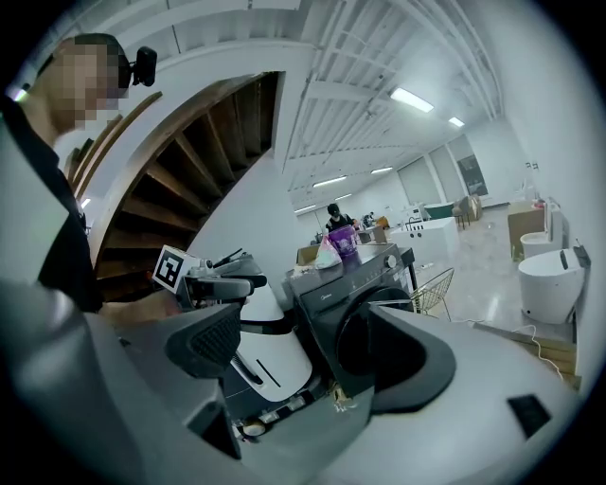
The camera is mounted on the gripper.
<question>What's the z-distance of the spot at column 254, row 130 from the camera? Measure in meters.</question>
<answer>Approximately 1.294 m.</answer>
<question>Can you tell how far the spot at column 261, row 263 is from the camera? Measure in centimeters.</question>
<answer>Approximately 177.8 cm.</answer>
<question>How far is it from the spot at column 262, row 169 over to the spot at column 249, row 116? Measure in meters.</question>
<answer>Approximately 0.813 m.</answer>
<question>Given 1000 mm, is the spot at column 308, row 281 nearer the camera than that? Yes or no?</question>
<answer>Yes.</answer>
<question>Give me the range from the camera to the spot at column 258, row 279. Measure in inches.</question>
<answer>Approximately 11.2 in.</answer>
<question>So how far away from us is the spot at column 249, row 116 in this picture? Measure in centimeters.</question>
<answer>Approximately 107.4 cm.</answer>
